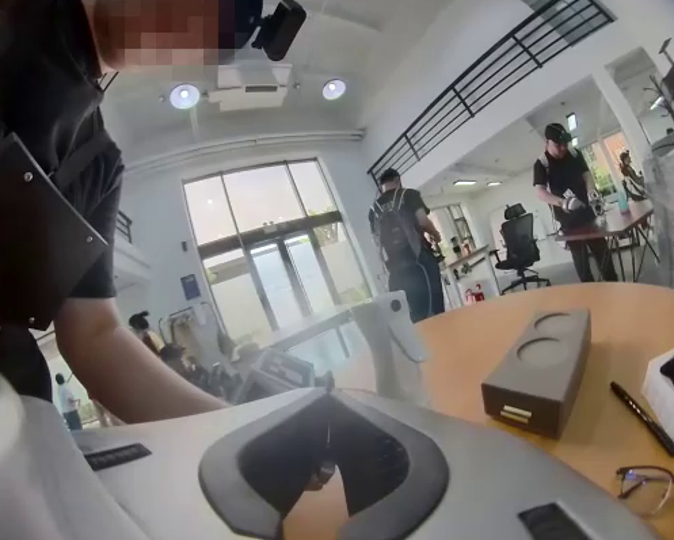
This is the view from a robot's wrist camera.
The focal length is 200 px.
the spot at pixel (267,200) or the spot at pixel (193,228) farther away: the spot at pixel (267,200)
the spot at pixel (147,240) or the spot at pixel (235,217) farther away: the spot at pixel (235,217)
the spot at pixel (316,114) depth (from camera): 21.1 feet
